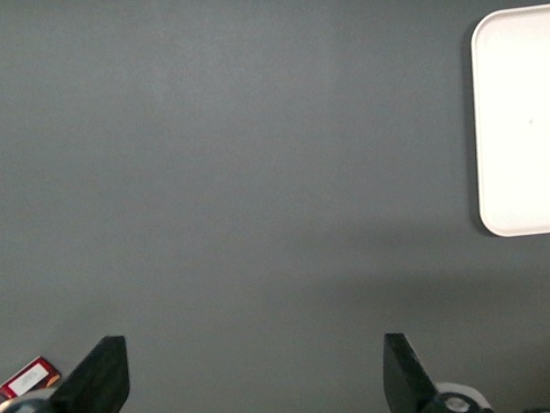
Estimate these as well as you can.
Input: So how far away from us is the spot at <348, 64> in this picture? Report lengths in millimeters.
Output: ~517 mm
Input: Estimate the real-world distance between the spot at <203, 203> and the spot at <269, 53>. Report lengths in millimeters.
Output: ~202 mm
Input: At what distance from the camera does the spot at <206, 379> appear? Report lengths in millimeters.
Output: ~611 mm
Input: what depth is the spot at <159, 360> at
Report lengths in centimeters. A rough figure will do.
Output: ~61 cm
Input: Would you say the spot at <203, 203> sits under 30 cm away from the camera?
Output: No
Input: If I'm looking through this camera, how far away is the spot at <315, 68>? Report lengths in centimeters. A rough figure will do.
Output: ~52 cm
